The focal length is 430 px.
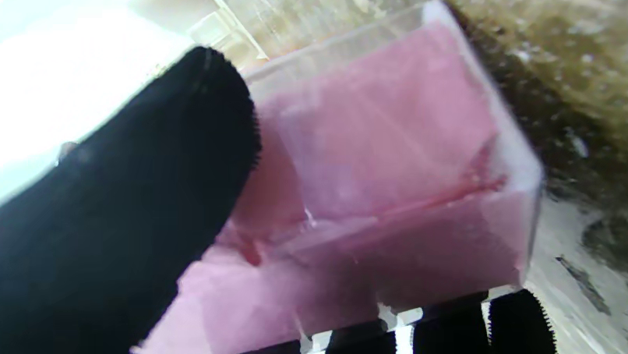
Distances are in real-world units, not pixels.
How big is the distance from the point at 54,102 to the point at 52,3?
0.930 feet

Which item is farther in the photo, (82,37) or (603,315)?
(82,37)

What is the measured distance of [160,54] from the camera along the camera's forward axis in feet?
2.65

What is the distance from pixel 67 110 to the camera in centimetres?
80.2

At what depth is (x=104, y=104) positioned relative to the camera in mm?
785

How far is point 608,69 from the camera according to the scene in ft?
0.23

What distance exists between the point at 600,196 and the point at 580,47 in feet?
0.12

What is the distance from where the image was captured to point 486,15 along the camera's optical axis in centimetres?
9.1

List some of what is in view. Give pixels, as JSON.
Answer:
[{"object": "pink bottle", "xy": [390, 188]}]

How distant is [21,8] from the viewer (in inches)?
38.85

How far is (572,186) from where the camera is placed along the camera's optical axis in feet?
0.33

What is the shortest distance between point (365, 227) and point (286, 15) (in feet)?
0.73

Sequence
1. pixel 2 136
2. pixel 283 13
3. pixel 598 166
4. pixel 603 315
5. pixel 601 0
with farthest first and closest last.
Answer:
1. pixel 2 136
2. pixel 283 13
3. pixel 603 315
4. pixel 598 166
5. pixel 601 0

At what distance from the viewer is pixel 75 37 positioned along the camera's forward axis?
0.89 metres

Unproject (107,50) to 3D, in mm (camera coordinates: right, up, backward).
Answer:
(-390, 238, -853)

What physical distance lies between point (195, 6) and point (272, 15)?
1.959ft

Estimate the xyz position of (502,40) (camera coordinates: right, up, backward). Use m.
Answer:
(0.040, 0.028, -0.091)

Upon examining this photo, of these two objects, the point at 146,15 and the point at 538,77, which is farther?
the point at 146,15
